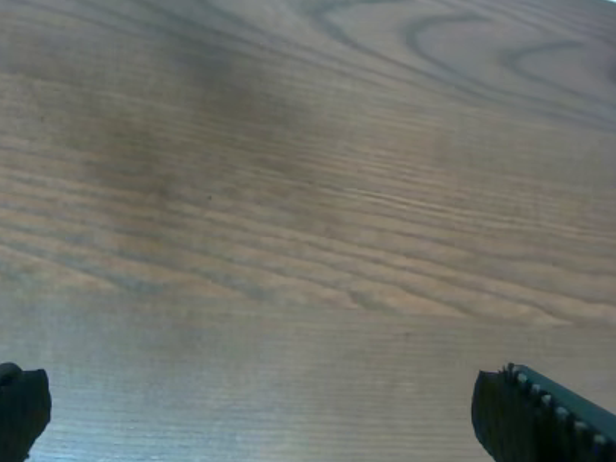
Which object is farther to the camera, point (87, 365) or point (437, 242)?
point (437, 242)

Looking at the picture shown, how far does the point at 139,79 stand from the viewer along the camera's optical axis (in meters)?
0.354

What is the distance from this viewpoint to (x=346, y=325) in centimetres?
37.2

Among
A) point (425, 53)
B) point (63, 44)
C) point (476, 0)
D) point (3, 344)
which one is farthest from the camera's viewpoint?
point (476, 0)

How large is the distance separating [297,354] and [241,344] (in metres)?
0.042

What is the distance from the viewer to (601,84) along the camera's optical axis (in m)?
0.524

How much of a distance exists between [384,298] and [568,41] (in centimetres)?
34.7

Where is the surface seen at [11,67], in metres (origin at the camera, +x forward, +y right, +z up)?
(0.323, -0.207, 0.114)

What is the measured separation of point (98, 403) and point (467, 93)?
15.54 inches

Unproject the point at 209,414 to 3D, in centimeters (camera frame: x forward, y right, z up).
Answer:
(32.5, -6.6, -12.1)

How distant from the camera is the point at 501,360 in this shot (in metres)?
0.413

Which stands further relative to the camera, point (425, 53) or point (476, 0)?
point (476, 0)

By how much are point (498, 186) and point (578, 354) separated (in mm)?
158

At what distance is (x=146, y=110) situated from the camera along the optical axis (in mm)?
351

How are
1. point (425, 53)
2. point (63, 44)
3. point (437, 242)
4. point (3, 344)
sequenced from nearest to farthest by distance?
point (3, 344) < point (63, 44) < point (437, 242) < point (425, 53)

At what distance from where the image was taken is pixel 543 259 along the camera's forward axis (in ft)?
1.475

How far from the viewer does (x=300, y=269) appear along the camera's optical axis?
1.207 feet

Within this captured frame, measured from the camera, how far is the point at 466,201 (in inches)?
17.07

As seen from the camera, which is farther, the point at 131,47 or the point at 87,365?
the point at 131,47

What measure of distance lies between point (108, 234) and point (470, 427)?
30.4 cm

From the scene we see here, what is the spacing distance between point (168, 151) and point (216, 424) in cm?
19.2

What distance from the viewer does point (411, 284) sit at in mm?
398

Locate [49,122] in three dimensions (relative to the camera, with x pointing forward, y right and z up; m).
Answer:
(0.325, -0.179, 0.075)
